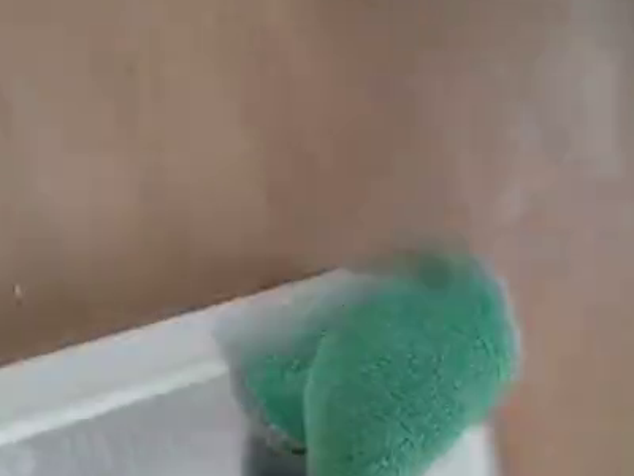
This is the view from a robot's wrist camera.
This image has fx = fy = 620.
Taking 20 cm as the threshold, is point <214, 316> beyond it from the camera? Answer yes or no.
Yes

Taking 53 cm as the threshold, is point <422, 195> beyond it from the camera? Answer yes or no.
No

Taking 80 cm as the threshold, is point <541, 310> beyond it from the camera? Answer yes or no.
No

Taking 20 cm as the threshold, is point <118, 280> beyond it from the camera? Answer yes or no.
Yes

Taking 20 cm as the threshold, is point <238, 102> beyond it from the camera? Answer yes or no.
Yes

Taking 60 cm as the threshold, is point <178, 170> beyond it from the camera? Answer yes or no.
No

